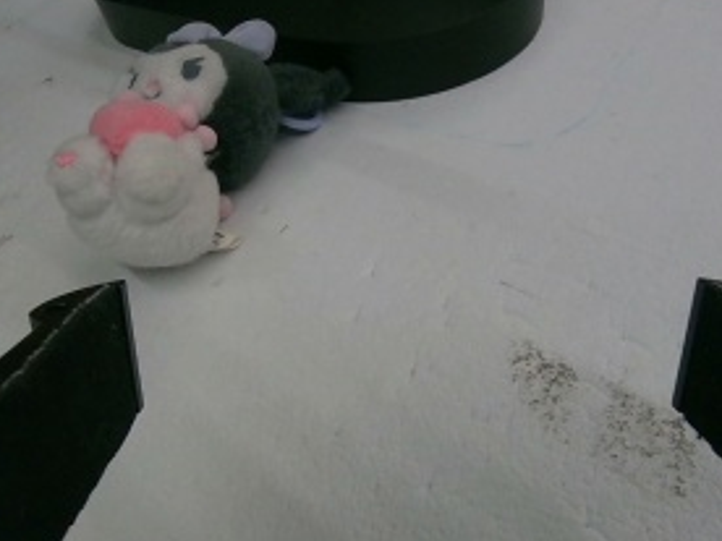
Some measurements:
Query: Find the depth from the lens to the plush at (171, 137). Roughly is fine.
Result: 7 in.
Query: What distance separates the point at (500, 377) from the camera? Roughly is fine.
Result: 6 in.
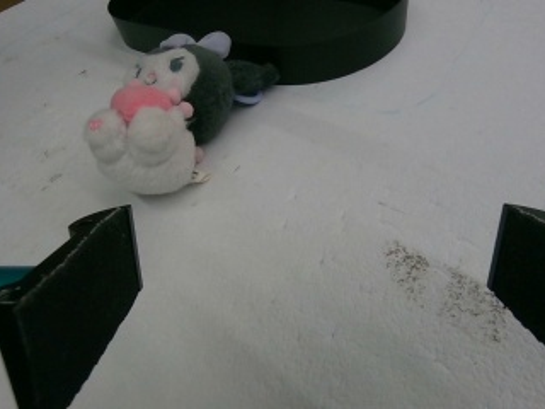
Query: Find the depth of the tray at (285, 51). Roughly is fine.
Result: 10 in.
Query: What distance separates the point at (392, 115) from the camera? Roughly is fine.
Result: 9 in.
